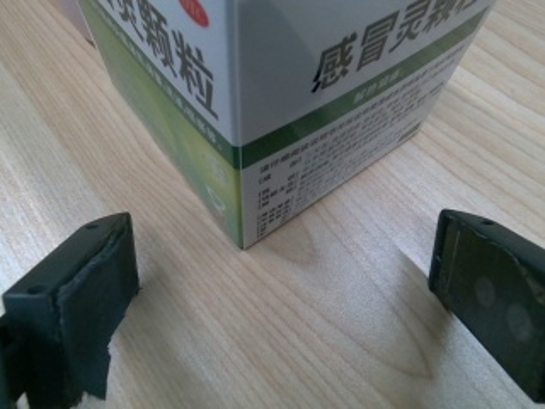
(1) Measure the spot at (108,178) to the spot at (380,387), straight line. [centimeters]
Solution: 9.7
(2) How far away does the spot at (319,290) sit from the point where this was shot, in centimeters?
Solution: 10.1
(3) Give the depth of the spot at (258,155) relative to the camera. [centimeters]
Solution: 7.1
(4) What's the camera's distance to the spot at (327,241), in centimeters?
Solution: 10.8
(5) How far away from the viewer does the spot at (452,232) sit, in centimeters?
Solution: 8.2
(6) Estimate how far from the lens the spot at (108,178) is. [centimeters]
Solution: 11.5
